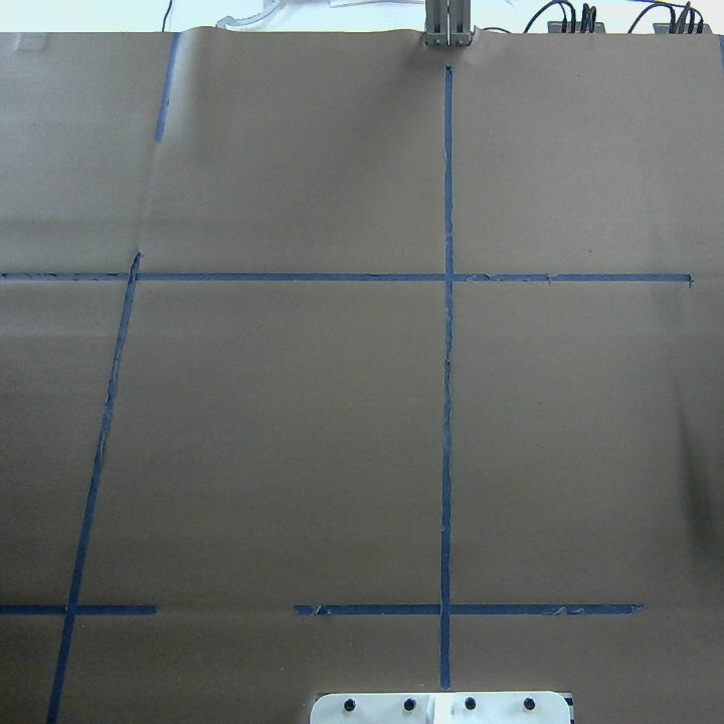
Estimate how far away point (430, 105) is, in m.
0.99
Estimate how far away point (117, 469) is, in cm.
80.4
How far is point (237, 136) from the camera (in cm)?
97.4
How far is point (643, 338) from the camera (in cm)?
86.8
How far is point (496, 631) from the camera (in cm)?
75.0
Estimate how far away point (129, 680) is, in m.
0.73
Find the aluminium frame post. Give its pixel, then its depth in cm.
(447, 23), 99.3 cm
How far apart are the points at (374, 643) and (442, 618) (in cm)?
7.6
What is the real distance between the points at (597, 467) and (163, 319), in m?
0.56
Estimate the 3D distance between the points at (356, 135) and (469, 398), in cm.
41.2
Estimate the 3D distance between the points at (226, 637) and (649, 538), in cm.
46.9
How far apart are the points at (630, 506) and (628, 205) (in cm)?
39.9
